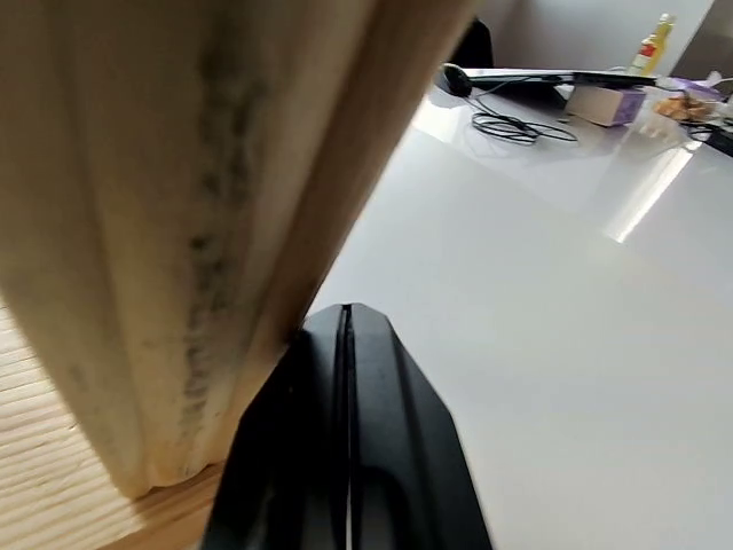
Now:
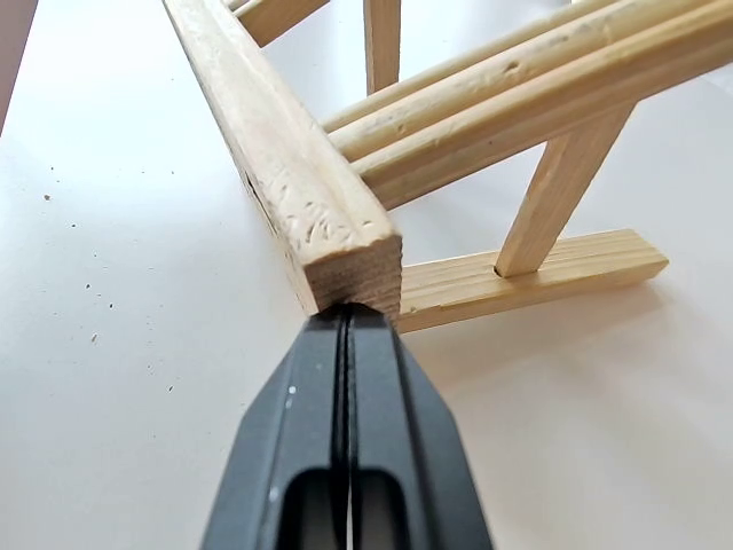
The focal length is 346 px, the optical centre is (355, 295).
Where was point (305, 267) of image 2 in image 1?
moved
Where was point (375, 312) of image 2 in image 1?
on the gripper
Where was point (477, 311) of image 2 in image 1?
out of view
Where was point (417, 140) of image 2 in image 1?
out of view
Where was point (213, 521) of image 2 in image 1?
on the gripper
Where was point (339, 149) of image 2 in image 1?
out of view
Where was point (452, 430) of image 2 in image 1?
on the gripper
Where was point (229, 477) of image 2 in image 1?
on the gripper
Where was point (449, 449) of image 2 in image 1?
on the gripper
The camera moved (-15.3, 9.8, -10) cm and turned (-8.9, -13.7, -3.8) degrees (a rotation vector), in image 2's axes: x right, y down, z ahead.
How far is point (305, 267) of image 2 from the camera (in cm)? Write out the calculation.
In image 1: it moved, so can't triangulate
Estimated depth ≈ 8.1 cm
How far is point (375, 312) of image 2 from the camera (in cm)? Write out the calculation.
In image 1: it moves with the camera, so can't triangulate
Estimated depth ≈ 8.8 cm
